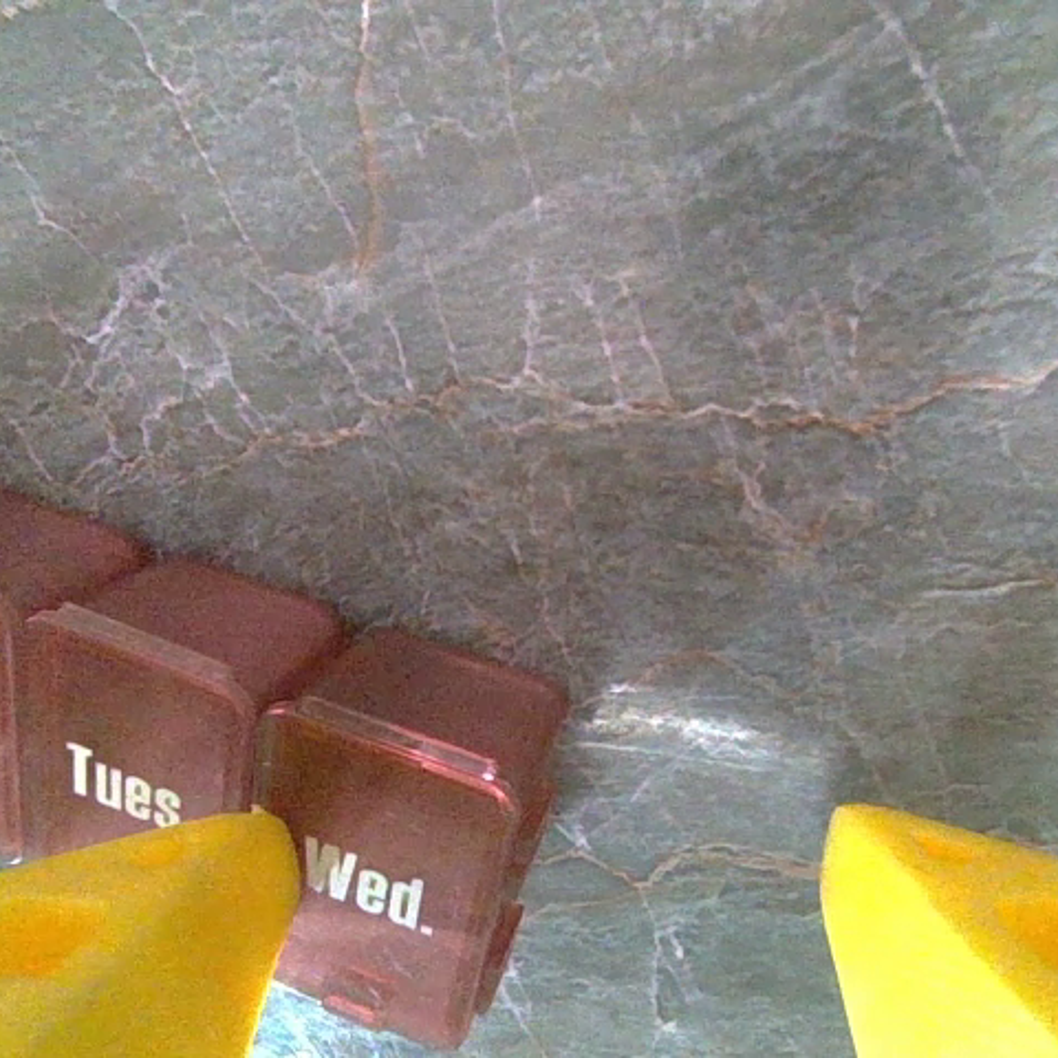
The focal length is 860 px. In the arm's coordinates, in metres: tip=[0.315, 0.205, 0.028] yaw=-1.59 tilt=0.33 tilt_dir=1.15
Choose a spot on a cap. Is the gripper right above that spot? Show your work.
Cap: pixel (404, 772)
Where the gripper would land: (552, 845)
Gap right in the picture ≈ -0.012 m
Gap up in the picture ≈ 0.014 m
Picture right, in the arm's axes = (cos(yaw), sin(yaw)) = (cos(-1.59), sin(-1.59)) = (-0.019, -1.000)
Picture up, in the arm's axes = (-sin(yaw), cos(yaw)) = (1.000, -0.019)
Move = gap right × picture right + gap up × picture up = -0.012 × (-0.019, -1.000) + 0.014 × (1.000, -0.019) = (0.014, 0.012) m
New position = tip + move = (0.315, 0.205) + (0.014, 0.012) = (0.329, 0.217) m
Distance to move = √(0.014² + 0.012²) = 0.018 m
Lined up (within 0.02 m)? 0.018 < 0.02, so yes
